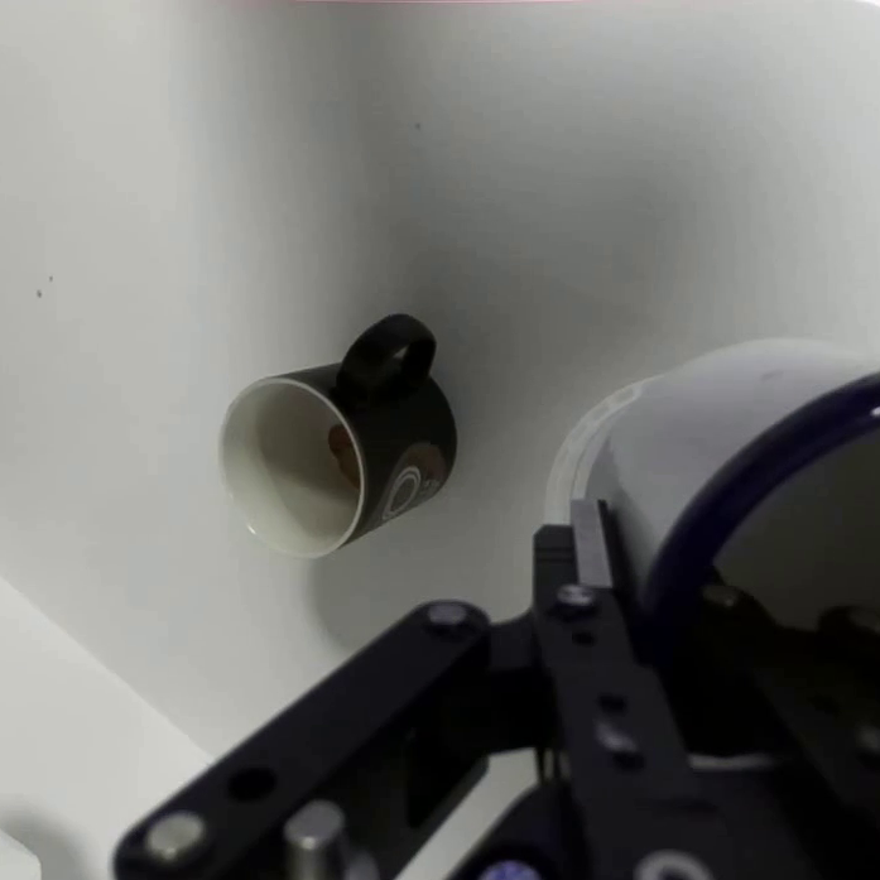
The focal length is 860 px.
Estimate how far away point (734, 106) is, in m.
0.363
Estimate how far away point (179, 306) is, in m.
0.547
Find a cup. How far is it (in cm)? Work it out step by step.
Location: (335, 496)
Endpoints: (233, 497), (442, 393)
Size in pixels = sqrt((442 - 233)^2 + (497 - 393)^2) = 233 px
Real size: about 12.0 cm
Depth = focal length * real size / size in pixels = 860 * 12.0 / 233 = 44.3 cm
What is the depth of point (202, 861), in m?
0.083
